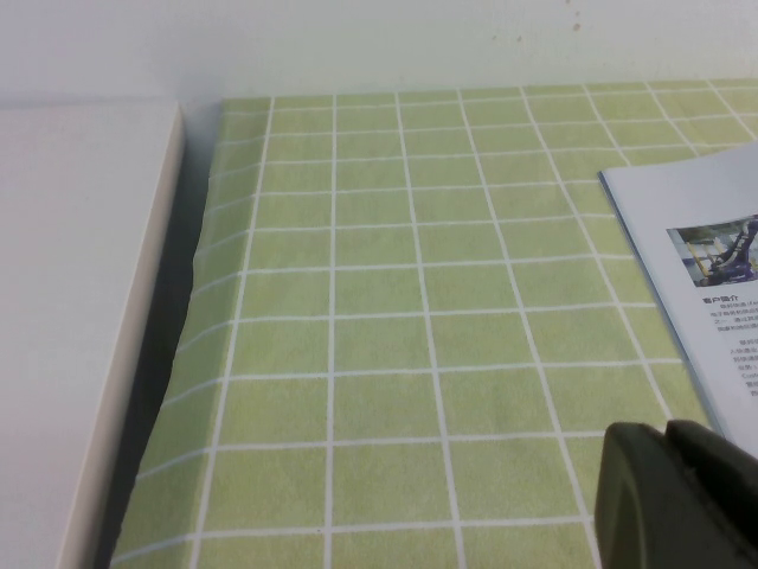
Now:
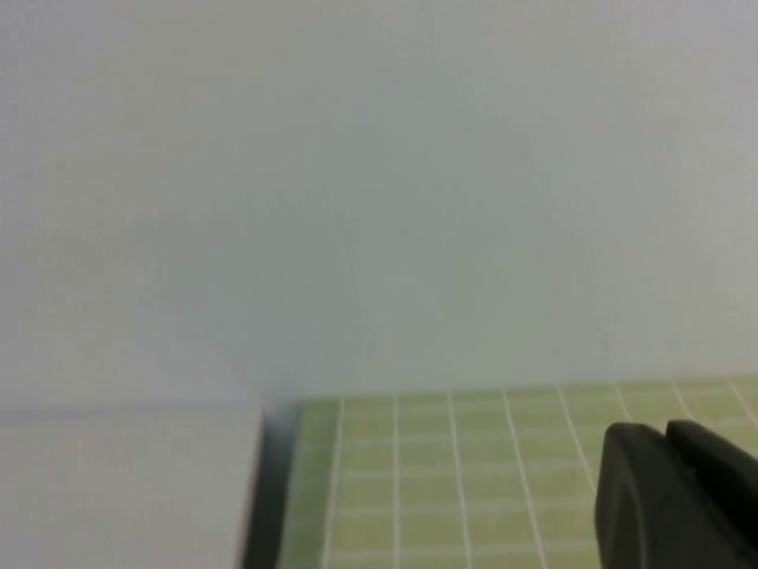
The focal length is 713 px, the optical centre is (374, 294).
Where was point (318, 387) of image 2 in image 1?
[243, 81]
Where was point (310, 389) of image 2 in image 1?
[234, 84]
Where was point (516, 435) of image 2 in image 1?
[471, 126]
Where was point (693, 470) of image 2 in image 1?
on the gripper
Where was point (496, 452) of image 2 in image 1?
[447, 140]
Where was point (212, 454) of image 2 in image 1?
[116, 142]
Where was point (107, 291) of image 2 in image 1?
out of view
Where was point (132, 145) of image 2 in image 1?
out of view
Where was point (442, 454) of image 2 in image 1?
[385, 142]
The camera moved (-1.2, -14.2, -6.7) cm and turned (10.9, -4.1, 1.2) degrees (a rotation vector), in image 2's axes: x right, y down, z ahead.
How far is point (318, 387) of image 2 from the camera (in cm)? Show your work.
Match in image 1: (243, 81)
Lens distortion: small
Corrected for the turn = (243, 81) rotated by (-10.9, 4.1, -1.2) degrees = (296, 226)
Parallax in y = 226 - 387 = -161 px
Pixels from centre = 226 - 294 = -68 px
Depth = (focal length * move down - pixels from centre * move ahead) / parallax = (713 * (-14.2) - (-68) * (-6.7)) / (-161) = (-10124.6 - 455.6) / (-161) = -10580.2 / (-161) = 65.7 cm
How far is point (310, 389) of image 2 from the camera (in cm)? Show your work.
Match in image 1: (234, 84)
Lens distortion: small
Corrected for the turn = (234, 84) rotated by (-10.9, 4.1, -1.2) degrees = (288, 229)
Parallax in y = 229 - 389 = -160 px
Pixels from centre = 229 - 294 = -65 px
Depth = (focal length * move down - pixels from centre * move ahead) / parallax = (713 * (-14.2) - (-65) * (-6.7)) / (-160) = (-10124.6 - 435.5) / (-160) = -10560.1 / (-160) = 66.0 cm
